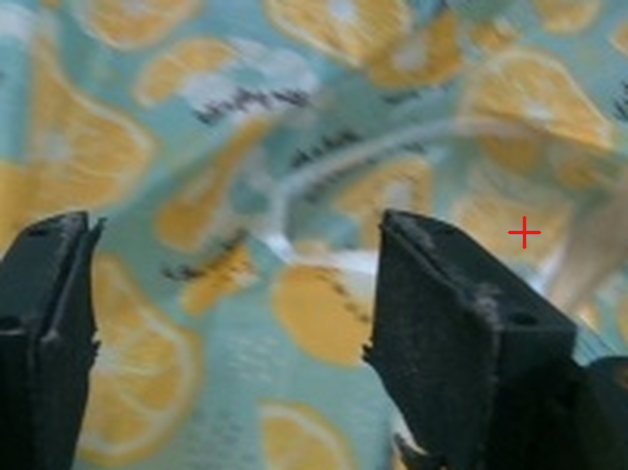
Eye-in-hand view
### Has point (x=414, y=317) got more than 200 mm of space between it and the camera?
No

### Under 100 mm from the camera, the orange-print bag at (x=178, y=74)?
No

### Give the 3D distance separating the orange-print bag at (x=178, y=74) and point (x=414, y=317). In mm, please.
130 mm

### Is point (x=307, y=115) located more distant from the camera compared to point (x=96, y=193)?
Yes

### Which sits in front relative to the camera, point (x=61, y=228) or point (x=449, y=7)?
Point (x=61, y=228)

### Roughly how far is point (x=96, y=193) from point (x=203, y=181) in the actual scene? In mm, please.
30 mm

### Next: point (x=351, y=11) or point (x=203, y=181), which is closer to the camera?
Point (x=203, y=181)

